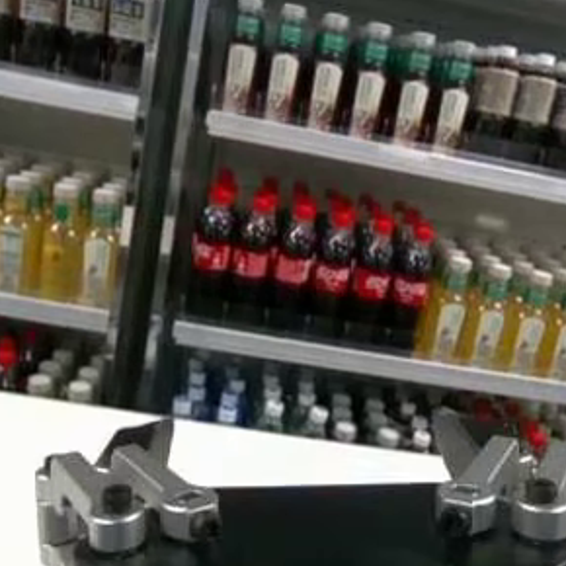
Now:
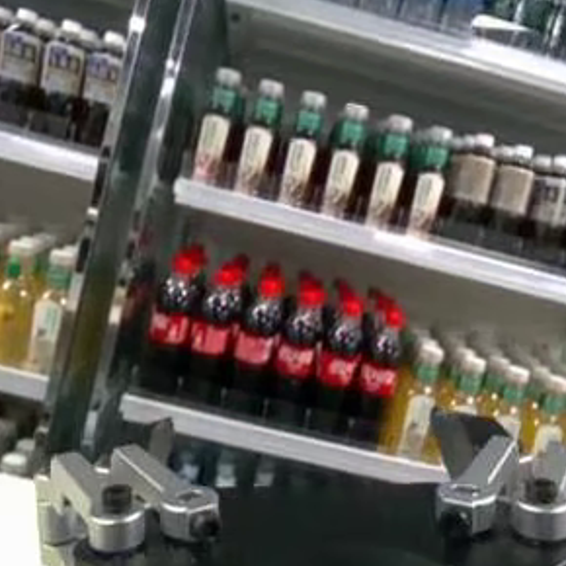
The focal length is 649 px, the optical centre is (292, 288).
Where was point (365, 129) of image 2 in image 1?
[389, 48]
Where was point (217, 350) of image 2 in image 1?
[259, 274]
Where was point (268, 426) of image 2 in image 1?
[309, 340]
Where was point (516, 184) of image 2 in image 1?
[538, 94]
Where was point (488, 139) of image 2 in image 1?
[511, 50]
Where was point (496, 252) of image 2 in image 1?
[519, 163]
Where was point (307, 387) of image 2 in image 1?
[345, 302]
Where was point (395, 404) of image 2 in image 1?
[427, 314]
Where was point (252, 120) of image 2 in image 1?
[277, 46]
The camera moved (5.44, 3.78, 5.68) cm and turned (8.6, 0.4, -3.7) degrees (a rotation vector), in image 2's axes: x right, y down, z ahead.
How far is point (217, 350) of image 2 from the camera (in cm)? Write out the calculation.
Same point in image 1: (259, 274)
Lens distortion: small
Corrected for the turn = (259, 274) rotated by (-8.6, -0.4, 3.7) degrees = (252, 370)
Shift in x = 252 − 217 = 35 px
Pixels from centre = 252 − 292 = -40 px
Depth = (focal length × move right − pixels from centre × move ahead) / shift = (649 × 5.44 − (-40) × 5.68) / 35 = (3530.56 − (-227.2)) / 35 = 3757.76 / 35 = 107.4 cm
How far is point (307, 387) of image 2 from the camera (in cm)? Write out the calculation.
Same point in image 1: (345, 302)
Lens distortion: small
Corrected for the turn = (345, 302) rotated by (-8.6, -0.4, 3.7) degrees = (337, 404)
Shift in x = 337 − 307 = 30 px
Pixels from centre = 337 − 292 = 45 px
Depth = (focal length × move right − pixels from centre × move ahead) / shift = (649 × 5.44 − 45 × 5.68) / 30 = (3530.56 − 255.6) / 30 = 3274.96 / 30 = 109.2 cm
